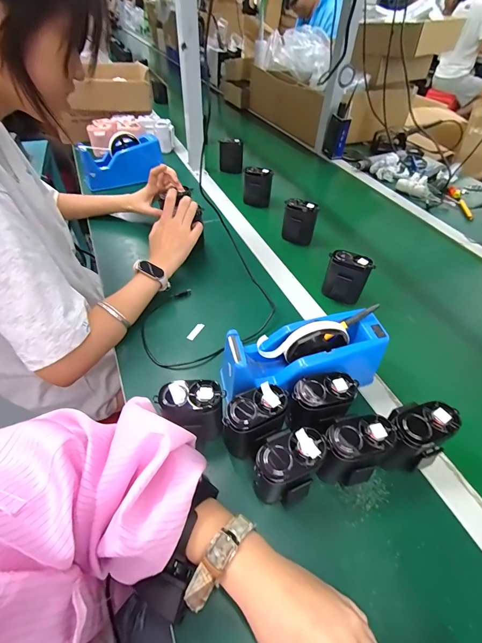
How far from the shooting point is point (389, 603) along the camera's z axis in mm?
278

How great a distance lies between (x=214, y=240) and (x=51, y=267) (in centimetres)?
33.4

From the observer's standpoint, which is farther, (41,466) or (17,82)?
(17,82)

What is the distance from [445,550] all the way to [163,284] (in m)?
0.492

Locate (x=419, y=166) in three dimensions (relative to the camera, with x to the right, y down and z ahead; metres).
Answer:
(0.572, -0.496, 0.987)

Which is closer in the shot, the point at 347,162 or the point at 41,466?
the point at 41,466

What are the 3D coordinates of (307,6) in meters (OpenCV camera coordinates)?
(0.386, -1.818, 1.778)

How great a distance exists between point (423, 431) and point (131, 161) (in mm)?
898

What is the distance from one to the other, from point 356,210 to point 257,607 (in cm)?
107.0

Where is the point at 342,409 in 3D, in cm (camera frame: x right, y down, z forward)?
(11.9, 10.3, 36.1)

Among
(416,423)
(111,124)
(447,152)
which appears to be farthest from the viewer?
(447,152)

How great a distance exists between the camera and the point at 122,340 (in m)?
0.469

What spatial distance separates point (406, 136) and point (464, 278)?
63.6 centimetres

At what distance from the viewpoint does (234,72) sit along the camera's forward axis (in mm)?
1403

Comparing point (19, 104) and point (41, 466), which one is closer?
point (41, 466)

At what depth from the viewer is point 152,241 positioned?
550mm

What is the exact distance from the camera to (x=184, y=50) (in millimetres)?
739

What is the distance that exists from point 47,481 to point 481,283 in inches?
31.97

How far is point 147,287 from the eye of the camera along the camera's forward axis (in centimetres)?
50.4

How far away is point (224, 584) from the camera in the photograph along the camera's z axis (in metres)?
0.241

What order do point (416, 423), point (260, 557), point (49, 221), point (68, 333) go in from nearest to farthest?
point (260, 557) → point (416, 423) → point (68, 333) → point (49, 221)

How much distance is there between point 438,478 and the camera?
1.166 ft

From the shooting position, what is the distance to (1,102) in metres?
0.403
